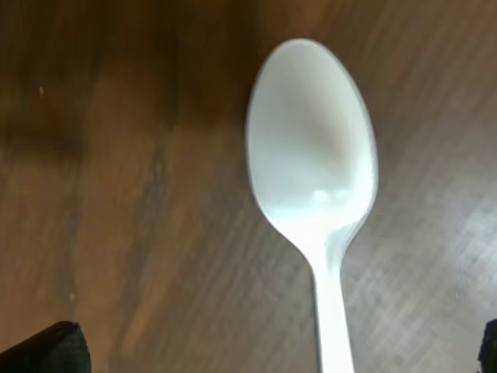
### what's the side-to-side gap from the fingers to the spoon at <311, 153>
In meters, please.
0.010 m right.

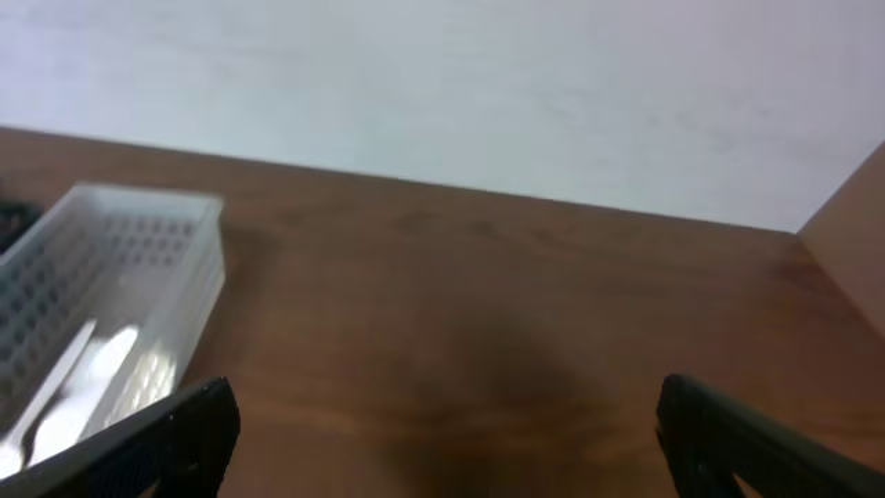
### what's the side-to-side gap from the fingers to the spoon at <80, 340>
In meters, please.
0.295 m left.

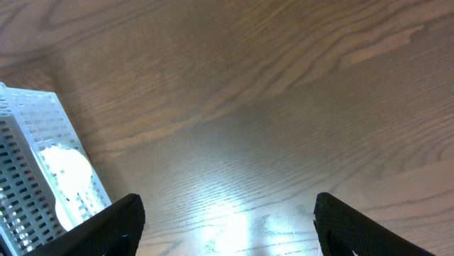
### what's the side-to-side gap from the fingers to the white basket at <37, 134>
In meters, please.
0.266 m left.

